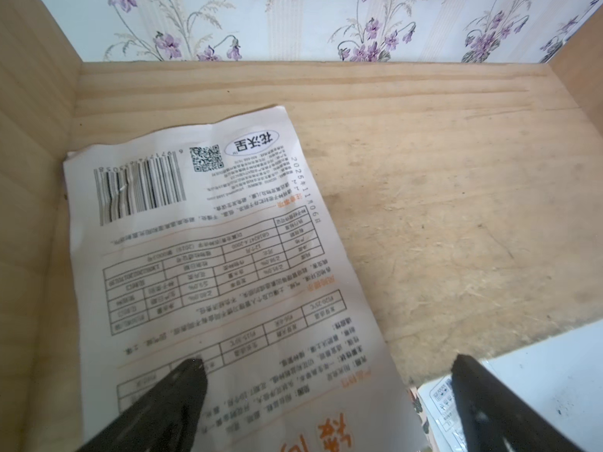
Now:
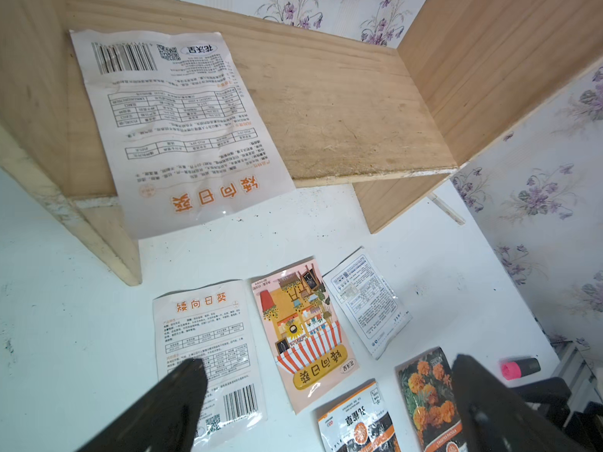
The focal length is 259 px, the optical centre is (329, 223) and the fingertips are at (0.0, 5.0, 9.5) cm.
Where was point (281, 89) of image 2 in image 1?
[378, 183]
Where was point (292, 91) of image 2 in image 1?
[395, 184]
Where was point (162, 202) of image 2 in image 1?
out of view
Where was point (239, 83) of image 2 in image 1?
[312, 193]
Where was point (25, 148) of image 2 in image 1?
out of view
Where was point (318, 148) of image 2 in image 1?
[450, 296]
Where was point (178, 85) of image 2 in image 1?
[218, 216]
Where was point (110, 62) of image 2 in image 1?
[117, 198]
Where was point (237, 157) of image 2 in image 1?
[310, 363]
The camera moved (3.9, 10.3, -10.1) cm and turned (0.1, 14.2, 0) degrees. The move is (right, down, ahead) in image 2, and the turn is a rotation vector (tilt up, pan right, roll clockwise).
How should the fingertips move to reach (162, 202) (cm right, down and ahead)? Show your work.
In image 1: out of view, so can't triangulate
Depth ~ 17.0 cm
Right of the camera = (x - centre x) * depth / focal length = (162 - 329) * 17.0 / 259 = -11.0 cm
Down from the camera = (y - centre y) * depth / focal length = (202 - 223) * 17.0 / 259 = -1.4 cm
Offset = (right, down, depth) - fingertips = (-11.0, -1.4, 17.0) - (0.0, 5.0, 9.5) = (-11.0, -6.4, 7.5) cm
Is that point where the fingertips would close? no
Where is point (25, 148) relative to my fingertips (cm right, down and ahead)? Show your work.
In image 1: out of view, so can't triangulate
Depth ~ 12.0 cm
Right of the camera ~ -14.1 cm
Down from the camera ~ -3.3 cm
Offset = (right, down, depth) - fingertips = (-14.1, -3.3, 12.0) - (0.0, 5.0, 9.5) = (-14.1, -8.3, 2.5) cm
Is that point where the fingertips would close? no
